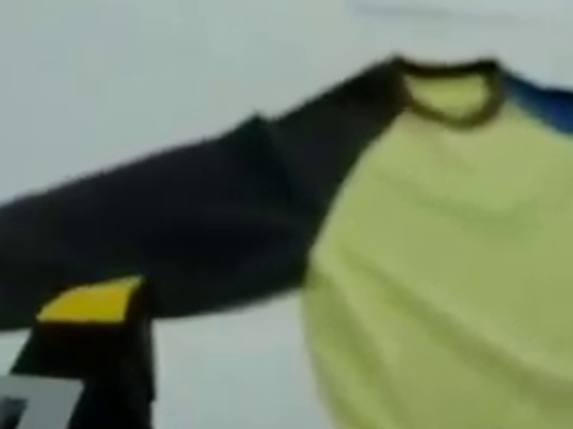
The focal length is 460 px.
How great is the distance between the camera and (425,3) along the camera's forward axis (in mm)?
489

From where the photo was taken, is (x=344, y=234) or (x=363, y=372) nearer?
(x=363, y=372)

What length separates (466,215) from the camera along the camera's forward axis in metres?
0.33

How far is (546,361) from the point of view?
0.27 metres

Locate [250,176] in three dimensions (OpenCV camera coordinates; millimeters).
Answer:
(-27, -27, 339)

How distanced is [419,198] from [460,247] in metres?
0.05

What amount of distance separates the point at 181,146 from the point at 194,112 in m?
0.04

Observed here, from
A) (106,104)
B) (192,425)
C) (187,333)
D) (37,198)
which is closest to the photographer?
(192,425)

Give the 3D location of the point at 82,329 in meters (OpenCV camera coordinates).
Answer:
(-0.046, 0.027, 0.092)

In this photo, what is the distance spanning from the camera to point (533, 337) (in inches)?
10.98

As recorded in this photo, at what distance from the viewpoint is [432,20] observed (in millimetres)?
471

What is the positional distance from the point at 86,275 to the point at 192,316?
0.08 metres

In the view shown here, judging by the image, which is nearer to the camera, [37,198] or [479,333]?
[479,333]

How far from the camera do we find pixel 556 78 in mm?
435

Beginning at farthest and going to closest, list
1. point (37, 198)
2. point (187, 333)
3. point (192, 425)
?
point (37, 198) > point (187, 333) > point (192, 425)

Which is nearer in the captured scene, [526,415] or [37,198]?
[526,415]

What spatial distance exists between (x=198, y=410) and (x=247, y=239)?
12.1cm

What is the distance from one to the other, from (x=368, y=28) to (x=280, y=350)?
34.1cm

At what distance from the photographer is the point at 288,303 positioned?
11.65 inches

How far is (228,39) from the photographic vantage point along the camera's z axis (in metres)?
0.42

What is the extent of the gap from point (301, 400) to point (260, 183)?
15.6 cm

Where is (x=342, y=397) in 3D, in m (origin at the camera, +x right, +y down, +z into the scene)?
(0.027, 0.113, 0.262)

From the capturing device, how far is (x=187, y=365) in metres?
0.27
